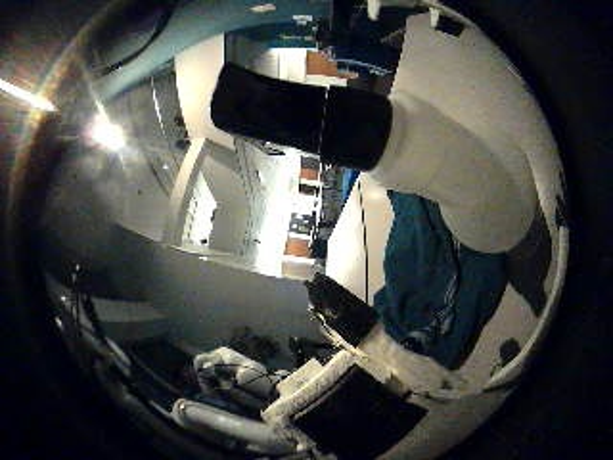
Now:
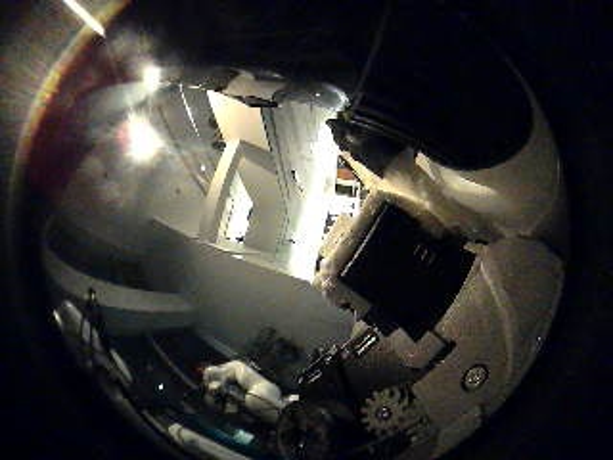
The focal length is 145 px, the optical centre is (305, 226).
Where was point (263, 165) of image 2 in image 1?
[227, 164]
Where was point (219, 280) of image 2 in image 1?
[187, 284]
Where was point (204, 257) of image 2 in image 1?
[171, 262]
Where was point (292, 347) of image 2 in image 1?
[267, 344]
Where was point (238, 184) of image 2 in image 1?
[201, 185]
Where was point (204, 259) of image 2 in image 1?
[171, 264]
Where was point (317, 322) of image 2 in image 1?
[288, 317]
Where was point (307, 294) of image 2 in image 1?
[278, 291]
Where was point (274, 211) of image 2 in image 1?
[238, 212]
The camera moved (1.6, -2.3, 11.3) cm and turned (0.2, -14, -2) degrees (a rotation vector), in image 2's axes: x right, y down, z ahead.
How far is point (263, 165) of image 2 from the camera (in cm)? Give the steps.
Same point in image 1: (227, 164)
Lens distortion: too large to triangulate
Depth by eye ≈ 355.4 cm
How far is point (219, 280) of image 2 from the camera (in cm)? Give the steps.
Same point in image 1: (187, 284)
Lens distortion: too large to triangulate
Depth by eye ≈ 234.5 cm
